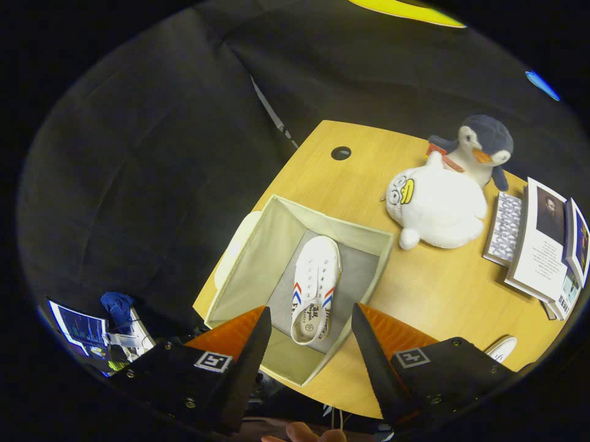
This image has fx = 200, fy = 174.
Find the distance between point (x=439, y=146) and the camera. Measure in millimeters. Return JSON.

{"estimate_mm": 291}

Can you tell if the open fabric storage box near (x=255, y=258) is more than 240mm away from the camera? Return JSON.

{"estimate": true}

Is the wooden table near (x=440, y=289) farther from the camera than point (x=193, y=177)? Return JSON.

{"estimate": false}

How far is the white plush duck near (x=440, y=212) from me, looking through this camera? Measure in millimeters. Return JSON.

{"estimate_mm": 259}

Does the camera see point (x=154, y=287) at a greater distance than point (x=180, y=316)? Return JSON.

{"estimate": false}

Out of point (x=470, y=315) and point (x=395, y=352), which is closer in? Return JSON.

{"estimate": "point (x=395, y=352)"}

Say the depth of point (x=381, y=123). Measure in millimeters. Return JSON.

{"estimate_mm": 523}

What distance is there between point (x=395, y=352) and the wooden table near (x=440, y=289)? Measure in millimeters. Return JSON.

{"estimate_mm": 312}

